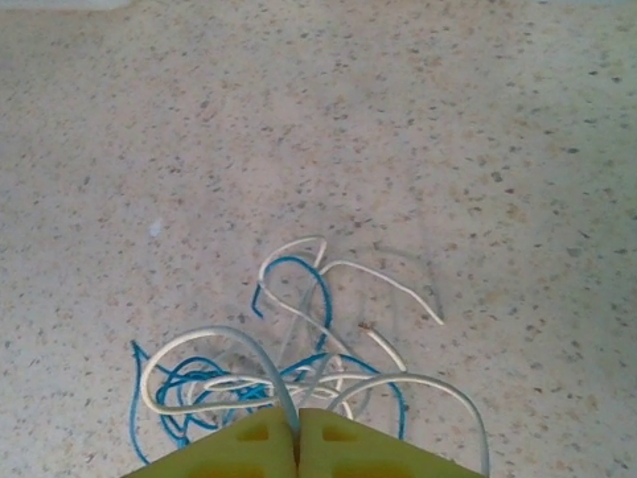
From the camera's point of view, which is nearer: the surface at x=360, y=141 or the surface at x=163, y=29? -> The surface at x=360, y=141.
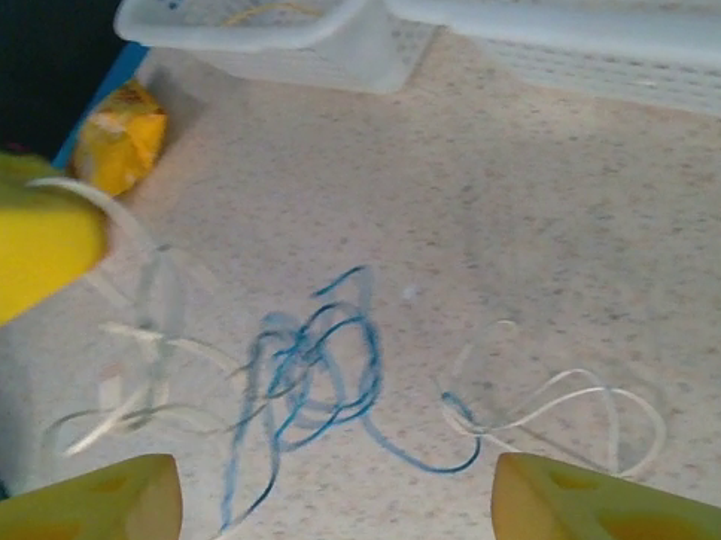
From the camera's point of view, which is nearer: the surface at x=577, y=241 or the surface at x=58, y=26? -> The surface at x=577, y=241.
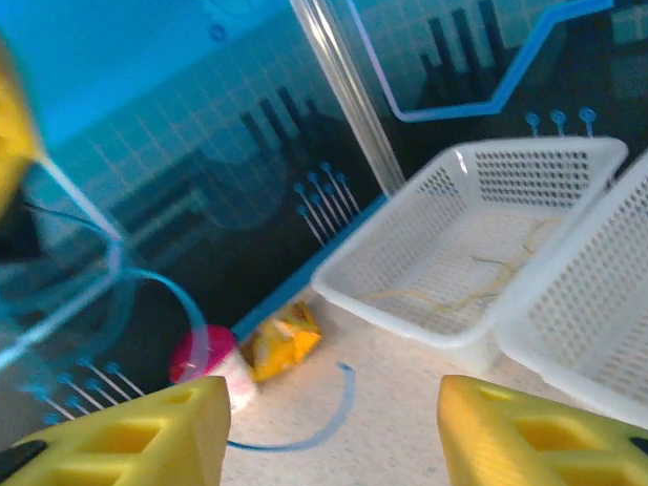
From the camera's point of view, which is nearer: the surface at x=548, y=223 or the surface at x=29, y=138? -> The surface at x=29, y=138.
